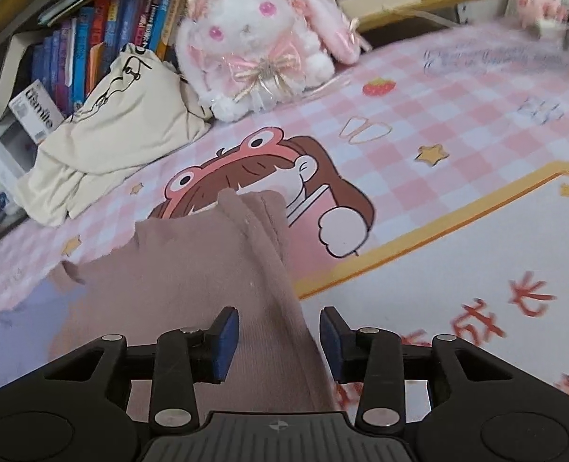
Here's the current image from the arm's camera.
**How far away does the surface at (366, 31) sit from the point where this was shot?
1: 42.5 centimetres
2: 83.1 centimetres
3: 11.1 centimetres
4: 21.8 centimetres**
1

**Give me the range from the camera to the white plush rabbit at (259, 43).
1: 34.3 centimetres
2: 23.8 centimetres**
1

**What's the distance from my viewpoint to the surface at (414, 285)?
1: 39.1 centimetres
2: 166.6 centimetres
3: 80.7 centimetres
4: 19.0 centimetres**
4

**Report the point-to-point distance between the white plush rabbit at (259, 43) and the cream cloth bag at (122, 133).
1: 12.7 centimetres
2: 7.4 centimetres
3: 22.1 centimetres**
3

**I want to know how far the cream cloth bag at (122, 133) is from the camera.
1: 95.4 centimetres
2: 42.9 centimetres
3: 28.7 centimetres
4: 63.9 centimetres**
2

